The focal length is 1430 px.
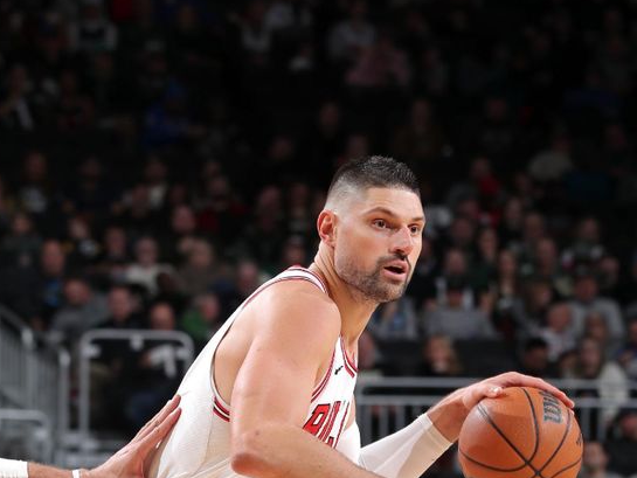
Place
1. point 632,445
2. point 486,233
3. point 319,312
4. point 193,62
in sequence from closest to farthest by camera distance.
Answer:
1. point 319,312
2. point 632,445
3. point 486,233
4. point 193,62

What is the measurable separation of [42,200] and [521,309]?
4549mm

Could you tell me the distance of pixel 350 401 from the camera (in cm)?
433

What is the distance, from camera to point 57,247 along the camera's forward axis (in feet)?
38.9

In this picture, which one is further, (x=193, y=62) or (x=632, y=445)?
(x=193, y=62)

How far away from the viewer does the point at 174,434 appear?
431 cm

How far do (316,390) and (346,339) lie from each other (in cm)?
32

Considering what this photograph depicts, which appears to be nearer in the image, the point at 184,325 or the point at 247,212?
the point at 184,325

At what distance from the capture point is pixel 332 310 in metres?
3.92

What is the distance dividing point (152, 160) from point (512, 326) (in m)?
3.93

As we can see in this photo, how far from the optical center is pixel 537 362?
1098 centimetres

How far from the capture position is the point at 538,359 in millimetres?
10984

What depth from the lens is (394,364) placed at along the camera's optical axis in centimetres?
1111

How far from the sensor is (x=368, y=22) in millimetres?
15786

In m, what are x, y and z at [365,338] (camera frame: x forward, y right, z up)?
(11.02, 0.36, -0.77)

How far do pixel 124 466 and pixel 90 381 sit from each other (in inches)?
252

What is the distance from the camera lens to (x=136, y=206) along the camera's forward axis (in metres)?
13.1

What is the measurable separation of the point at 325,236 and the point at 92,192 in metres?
9.38

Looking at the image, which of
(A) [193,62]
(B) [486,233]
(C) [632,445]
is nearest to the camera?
(C) [632,445]

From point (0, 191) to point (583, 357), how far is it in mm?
5332

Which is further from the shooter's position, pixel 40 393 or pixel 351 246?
pixel 40 393

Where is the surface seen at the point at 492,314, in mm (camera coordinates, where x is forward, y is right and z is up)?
(11960, 1458, -636)

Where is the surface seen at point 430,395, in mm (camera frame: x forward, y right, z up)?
(10784, 848, -1184)
